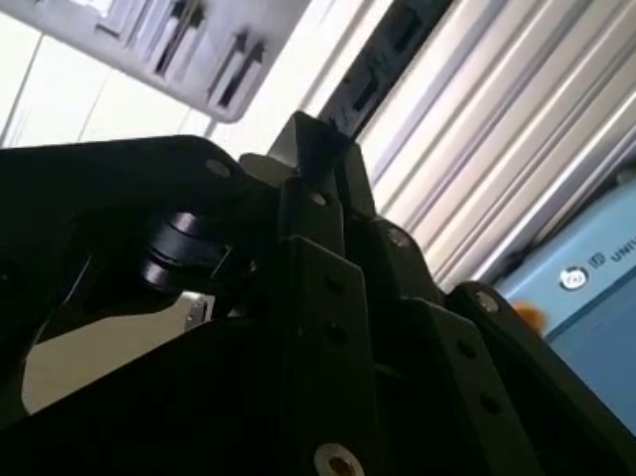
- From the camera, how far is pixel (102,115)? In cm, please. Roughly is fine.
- 36 centimeters.
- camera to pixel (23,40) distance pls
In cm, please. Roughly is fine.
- 33 centimeters.
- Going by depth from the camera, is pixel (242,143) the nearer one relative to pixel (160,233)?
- No.
